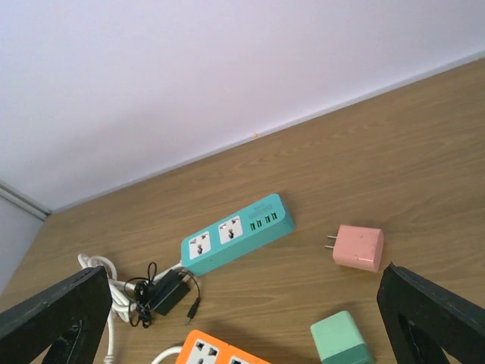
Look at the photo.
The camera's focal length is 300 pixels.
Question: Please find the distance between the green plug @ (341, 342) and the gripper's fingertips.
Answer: Roughly 212 mm.

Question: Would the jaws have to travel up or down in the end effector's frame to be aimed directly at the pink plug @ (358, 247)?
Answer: Down.

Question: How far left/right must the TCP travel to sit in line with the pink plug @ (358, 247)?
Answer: Right by 117 mm.

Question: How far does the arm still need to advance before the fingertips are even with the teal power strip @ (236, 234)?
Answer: Roughly 247 mm.

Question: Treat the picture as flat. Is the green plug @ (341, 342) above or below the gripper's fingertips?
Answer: Below.

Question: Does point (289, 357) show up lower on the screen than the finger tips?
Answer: Yes.

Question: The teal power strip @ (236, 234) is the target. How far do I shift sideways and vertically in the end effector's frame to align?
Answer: Left by 9 mm and down by 160 mm.

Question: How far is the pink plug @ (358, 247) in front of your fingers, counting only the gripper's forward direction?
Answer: Roughly 172 mm.

